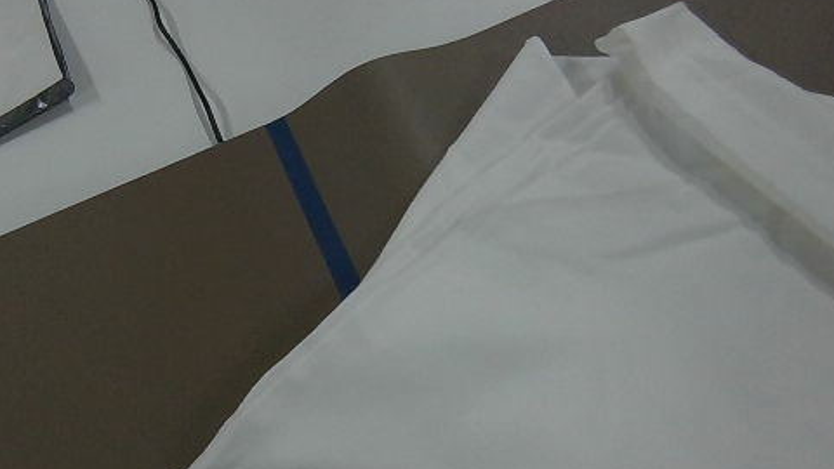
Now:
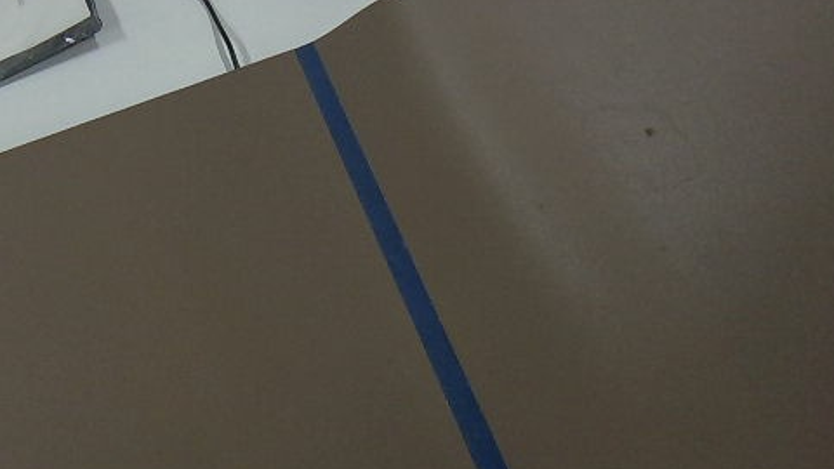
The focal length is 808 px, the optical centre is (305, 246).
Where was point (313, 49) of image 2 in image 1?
[285, 125]
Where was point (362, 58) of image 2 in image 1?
[336, 133]
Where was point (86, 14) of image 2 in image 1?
[58, 76]
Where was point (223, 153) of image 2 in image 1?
[195, 244]
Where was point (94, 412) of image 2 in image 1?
out of view
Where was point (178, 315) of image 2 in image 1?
[153, 428]
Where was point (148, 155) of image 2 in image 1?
[117, 248]
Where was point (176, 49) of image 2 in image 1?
[152, 109]
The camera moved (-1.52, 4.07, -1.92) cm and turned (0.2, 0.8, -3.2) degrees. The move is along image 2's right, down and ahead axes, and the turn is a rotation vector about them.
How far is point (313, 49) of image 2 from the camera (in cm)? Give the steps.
Same point in image 1: (285, 125)
Lens distortion: small
Without the rotation = (285, 125) rotated by (-0.2, -0.8, 3.2) degrees = (280, 127)
Parallax in y = 127 - 49 = 78 px
Pixels from centre = 127 - 246 = -119 px
Depth = (focal length × move down - pixels from centre × move ahead) / parallax = (808 × 4.07 - (-119) × (-1.92)) / 78 = (3288.56 - 228.48) / 78 = 3060.08 / 78 = 39.2 cm
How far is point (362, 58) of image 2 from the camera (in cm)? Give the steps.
Same point in image 1: (336, 133)
Lens distortion: small
Without the rotation = (336, 133) rotated by (-0.2, -0.8, 3.2) degrees = (331, 138)
Parallax in y = 138 - 58 = 80 px
Pixels from centre = 138 - 246 = -108 px
Depth = (focal length × move down - pixels from centre × move ahead) / parallax = (808 × 4.07 - (-108) × (-1.92)) / 80 = (3288.56 - 207.36) / 80 = 3081.2 / 80 = 38.5 cm
